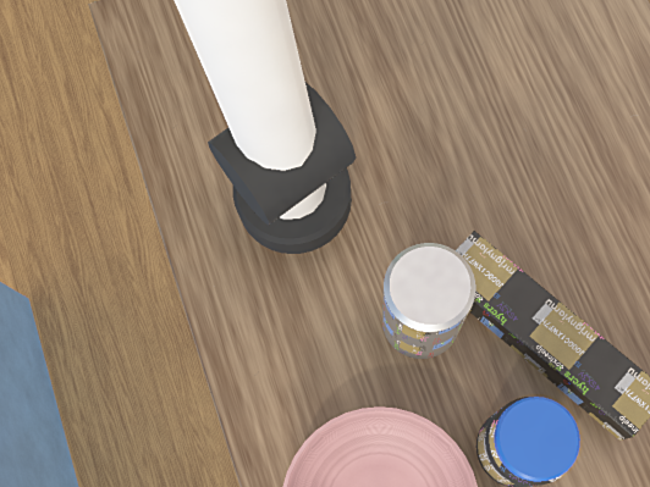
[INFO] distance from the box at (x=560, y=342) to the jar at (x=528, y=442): 5 inches
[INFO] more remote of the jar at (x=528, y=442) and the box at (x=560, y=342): the box
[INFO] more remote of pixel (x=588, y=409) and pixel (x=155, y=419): pixel (x=155, y=419)
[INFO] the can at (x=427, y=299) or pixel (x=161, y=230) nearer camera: the can at (x=427, y=299)
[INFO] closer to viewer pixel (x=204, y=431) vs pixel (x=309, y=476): pixel (x=309, y=476)
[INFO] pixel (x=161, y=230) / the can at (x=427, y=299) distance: 11 inches
